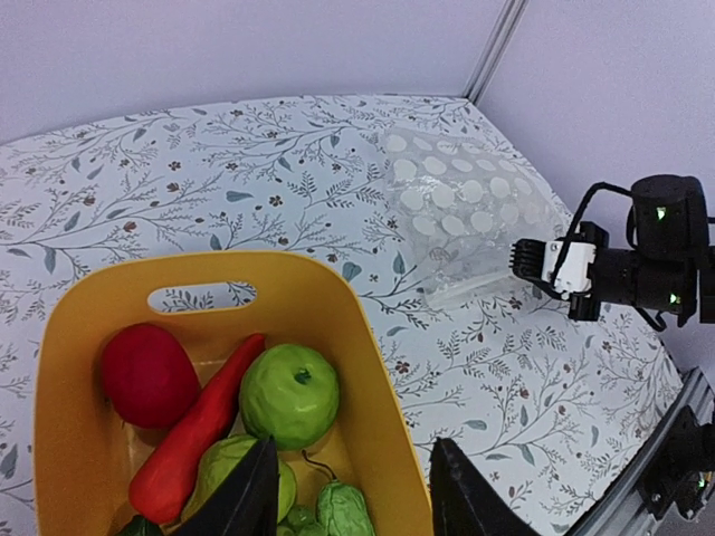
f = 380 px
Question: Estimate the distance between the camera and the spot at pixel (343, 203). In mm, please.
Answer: 461

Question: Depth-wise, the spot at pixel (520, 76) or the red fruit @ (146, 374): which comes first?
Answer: red fruit @ (146, 374)

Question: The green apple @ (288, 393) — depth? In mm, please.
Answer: 240

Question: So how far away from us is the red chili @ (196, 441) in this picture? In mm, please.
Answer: 233

